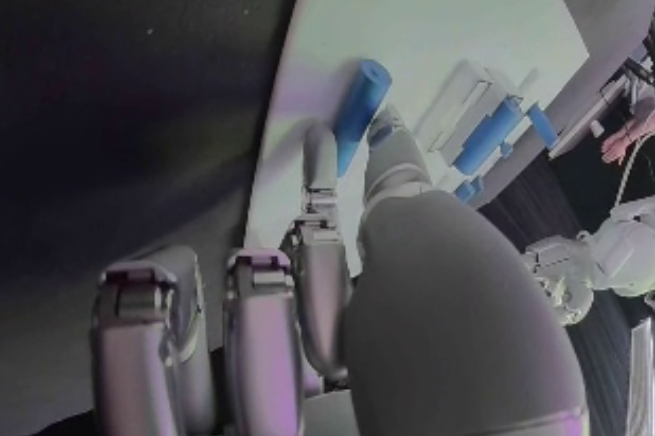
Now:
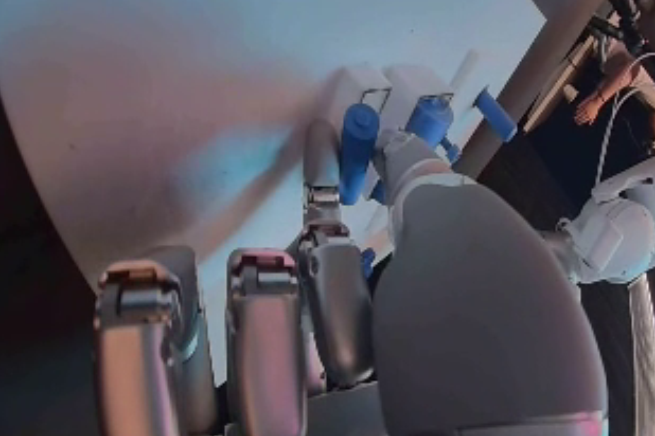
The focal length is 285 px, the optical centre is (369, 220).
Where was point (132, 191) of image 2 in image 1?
[329, 94]
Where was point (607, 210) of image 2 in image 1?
[622, 227]
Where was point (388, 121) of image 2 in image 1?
[482, 105]
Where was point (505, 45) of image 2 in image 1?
[556, 69]
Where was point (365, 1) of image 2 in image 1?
[490, 17]
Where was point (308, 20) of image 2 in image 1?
[461, 20]
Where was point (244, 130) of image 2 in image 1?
[404, 79]
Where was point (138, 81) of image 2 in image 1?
[374, 18]
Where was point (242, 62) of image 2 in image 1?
[423, 33]
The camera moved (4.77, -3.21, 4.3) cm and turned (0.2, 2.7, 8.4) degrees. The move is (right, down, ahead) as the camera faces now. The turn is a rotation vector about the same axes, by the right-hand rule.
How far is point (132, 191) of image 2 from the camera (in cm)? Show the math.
Match in image 1: (329, 94)
Lens distortion: too large to triangulate
Depth ≈ 7.3 cm
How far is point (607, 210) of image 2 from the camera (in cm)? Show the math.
Match in image 1: (622, 227)
Lens distortion: too large to triangulate
Depth ≈ 28.9 cm
